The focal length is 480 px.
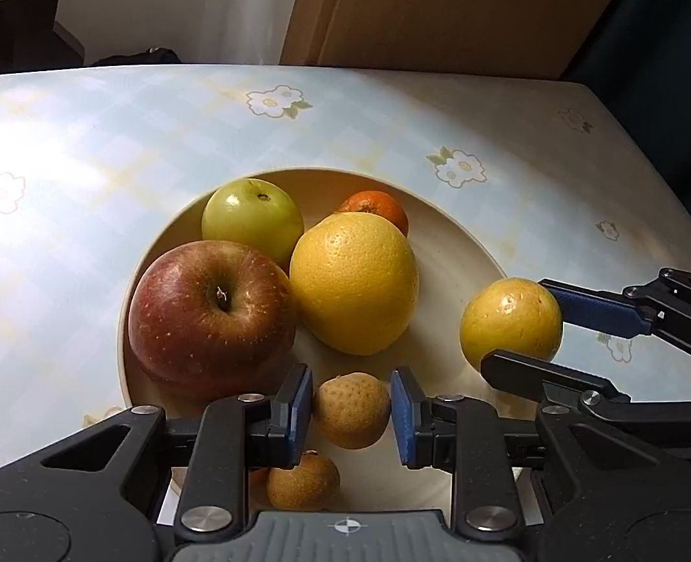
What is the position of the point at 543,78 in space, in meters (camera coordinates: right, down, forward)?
(0.230, -0.233, 0.492)

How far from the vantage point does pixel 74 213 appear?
229 millimetres

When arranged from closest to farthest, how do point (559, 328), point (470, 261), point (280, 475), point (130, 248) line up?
point (280, 475) < point (559, 328) < point (130, 248) < point (470, 261)

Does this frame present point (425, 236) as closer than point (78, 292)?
No

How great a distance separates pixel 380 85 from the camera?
0.367 m

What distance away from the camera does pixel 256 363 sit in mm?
169

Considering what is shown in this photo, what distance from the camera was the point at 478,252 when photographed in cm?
25.8

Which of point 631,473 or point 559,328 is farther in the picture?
point 559,328

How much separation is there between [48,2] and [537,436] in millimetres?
711

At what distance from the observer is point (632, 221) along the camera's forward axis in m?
0.371

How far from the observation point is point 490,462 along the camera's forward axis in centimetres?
7.7

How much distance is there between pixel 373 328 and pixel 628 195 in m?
0.332

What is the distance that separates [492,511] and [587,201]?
0.363 m

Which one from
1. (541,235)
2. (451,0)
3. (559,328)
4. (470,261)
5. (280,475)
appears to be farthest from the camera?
(451,0)

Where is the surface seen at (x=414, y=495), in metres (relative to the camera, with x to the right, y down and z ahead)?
(0.030, 0.096, 0.199)

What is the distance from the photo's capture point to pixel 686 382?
0.951 feet

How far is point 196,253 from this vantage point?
169 millimetres

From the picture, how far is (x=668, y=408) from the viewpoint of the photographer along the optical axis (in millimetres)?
138

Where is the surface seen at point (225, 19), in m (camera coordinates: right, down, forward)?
(-0.199, -0.428, 0.696)

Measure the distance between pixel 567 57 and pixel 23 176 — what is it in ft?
1.758

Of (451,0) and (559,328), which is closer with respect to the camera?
(559,328)

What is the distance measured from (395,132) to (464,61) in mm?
167

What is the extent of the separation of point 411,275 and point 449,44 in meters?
0.308
